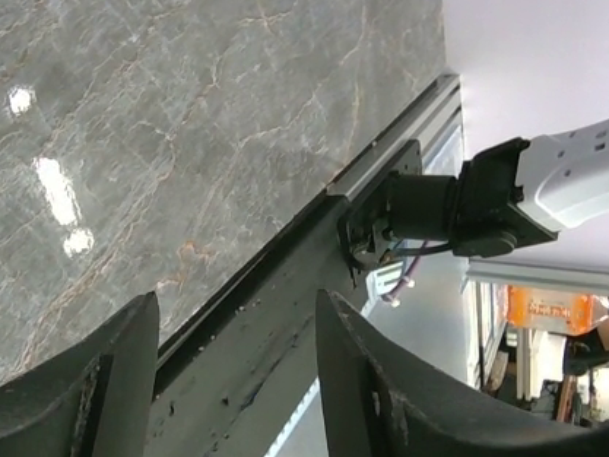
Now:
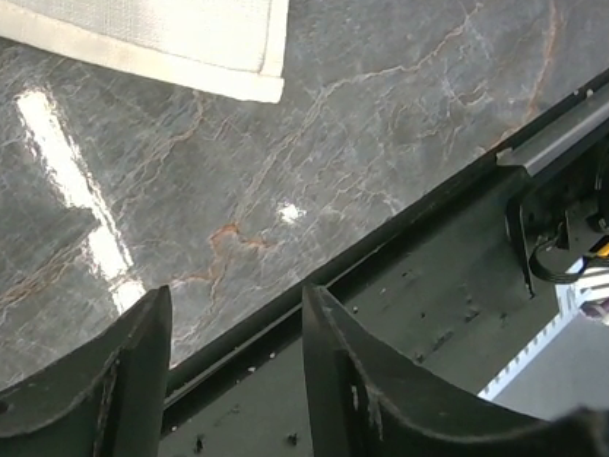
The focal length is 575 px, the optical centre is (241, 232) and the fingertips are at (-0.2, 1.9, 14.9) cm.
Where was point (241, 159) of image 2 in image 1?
[196, 193]
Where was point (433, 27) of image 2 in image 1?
[296, 99]
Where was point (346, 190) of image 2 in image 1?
[252, 214]
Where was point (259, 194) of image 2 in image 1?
[205, 218]
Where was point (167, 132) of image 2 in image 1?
[155, 174]
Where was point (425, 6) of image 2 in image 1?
[292, 85]
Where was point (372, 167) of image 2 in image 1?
[266, 197]
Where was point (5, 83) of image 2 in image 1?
[65, 139]
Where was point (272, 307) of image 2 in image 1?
[212, 301]
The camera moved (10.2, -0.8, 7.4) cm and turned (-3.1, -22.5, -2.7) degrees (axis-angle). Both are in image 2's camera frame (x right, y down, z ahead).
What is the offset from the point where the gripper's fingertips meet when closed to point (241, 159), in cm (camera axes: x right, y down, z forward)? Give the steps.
In image 1: (196, 193)
Lens distortion: small
Corrected for the turn = (196, 193) rotated by (3.1, 22.5, 2.7) degrees = (431, 162)
Disparity in x = 431 − 241 = 190 px
Pixels from centre = 431 − 241 = 190 px
Depth = (focal length × move right − pixels from centre × move ahead) ÷ disparity = (575 × 10.2 − 190 × 7.4) ÷ 190 = (5865 − 1406) ÷ 190 = 4459 ÷ 190 = 23.5 cm
Right of the camera = (x − centre x) × depth ÷ focal length = (241 − 241) × 23.5 ÷ 575 = 0.0 cm
Down from the camera = (y − centre y) × depth ÷ focal length = (159 − 232) × 23.5 ÷ 575 = -3.0 cm
Offset = (right, down, depth) − fingertips = (0.0, -3.0, 23.5) − (-0.2, 1.9, 14.9) = (0.2, -4.9, 8.6) cm
Between the fingers? no
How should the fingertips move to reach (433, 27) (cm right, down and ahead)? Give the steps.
In image 1: (296, 99)
Lens distortion: small
Corrected for the turn = (296, 99) rotated by (3.1, 22.5, 2.7) degrees = (558, 55)
Disparity in x = 558 − 433 = 125 px
Pixels from centre = 558 − 241 = 317 px
Depth = (focal length × move right − pixels from centre × move ahead) ÷ disparity = (575 × 10.2 − 317 × 7.4) ÷ 125 = (5865 − 2345.8) ÷ 125 = 3519.2 ÷ 125 = 28.2 cm
Right of the camera = (x − centre x) × depth ÷ focal length = (433 − 241) × 28.2 ÷ 575 = 9.4 cm
Down from the camera = (y − centre y) × depth ÷ focal length = (27 − 232) × 28.2 ÷ 575 = -10.1 cm
Offset = (right, down, depth) − fingertips = (9.4, -10.1, 28.2) − (-0.2, 1.9, 14.9) = (9.6, -12.0, 13.3) cm
Between the fingers? no
